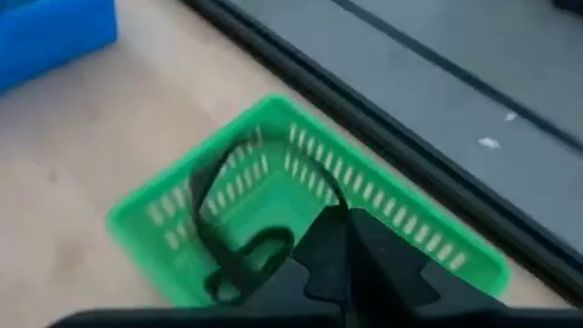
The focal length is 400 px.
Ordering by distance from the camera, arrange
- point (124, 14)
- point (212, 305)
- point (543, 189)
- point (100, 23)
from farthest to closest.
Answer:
point (543, 189) → point (124, 14) → point (100, 23) → point (212, 305)

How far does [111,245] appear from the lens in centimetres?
23.2

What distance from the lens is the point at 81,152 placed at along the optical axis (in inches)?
10.58

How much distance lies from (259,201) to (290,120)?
56mm

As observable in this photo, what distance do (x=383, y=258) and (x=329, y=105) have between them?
0.744 feet

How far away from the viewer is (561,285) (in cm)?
22.0

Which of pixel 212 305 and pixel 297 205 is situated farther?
pixel 297 205

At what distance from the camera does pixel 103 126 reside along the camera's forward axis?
281 millimetres

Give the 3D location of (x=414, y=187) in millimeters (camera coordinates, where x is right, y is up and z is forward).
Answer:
(82, -16, 260)

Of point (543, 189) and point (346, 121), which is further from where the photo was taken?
point (543, 189)

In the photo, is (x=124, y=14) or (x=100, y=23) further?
(x=124, y=14)

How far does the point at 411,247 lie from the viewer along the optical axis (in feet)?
0.26

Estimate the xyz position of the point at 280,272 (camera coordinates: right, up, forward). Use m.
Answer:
(-0.002, -0.019, 0.069)

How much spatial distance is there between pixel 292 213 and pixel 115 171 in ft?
0.39

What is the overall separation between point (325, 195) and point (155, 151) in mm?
119

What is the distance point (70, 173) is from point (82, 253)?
0.193 feet

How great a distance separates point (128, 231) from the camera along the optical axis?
0.599ft

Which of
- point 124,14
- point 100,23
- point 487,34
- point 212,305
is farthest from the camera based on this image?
point 487,34

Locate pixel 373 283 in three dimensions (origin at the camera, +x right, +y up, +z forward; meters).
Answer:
(0.016, -0.023, 0.077)

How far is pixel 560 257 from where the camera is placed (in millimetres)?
222

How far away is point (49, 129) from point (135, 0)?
153 mm

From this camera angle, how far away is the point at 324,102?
0.29 m

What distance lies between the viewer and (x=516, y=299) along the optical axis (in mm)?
218
